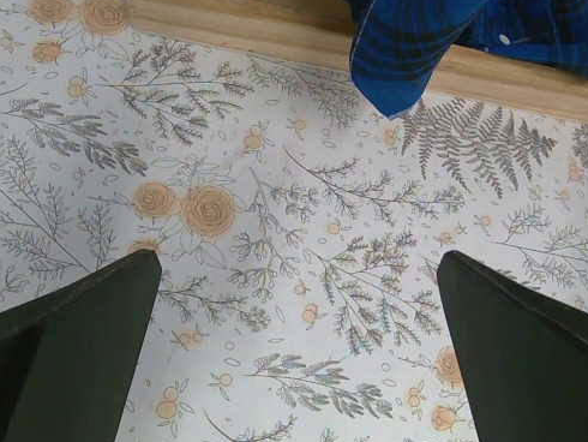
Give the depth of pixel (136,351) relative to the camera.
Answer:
That's 0.131 meters.
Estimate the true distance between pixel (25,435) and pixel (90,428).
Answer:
It comes to 0.026 meters.
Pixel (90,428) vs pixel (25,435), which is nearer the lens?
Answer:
Pixel (25,435) is nearer the lens.
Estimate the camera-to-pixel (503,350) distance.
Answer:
It's about 0.103 meters away.
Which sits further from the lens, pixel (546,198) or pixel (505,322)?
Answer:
It's pixel (546,198).
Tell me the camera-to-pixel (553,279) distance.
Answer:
0.392 meters, roughly.
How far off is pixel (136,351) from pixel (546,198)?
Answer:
Close to 0.391 meters.
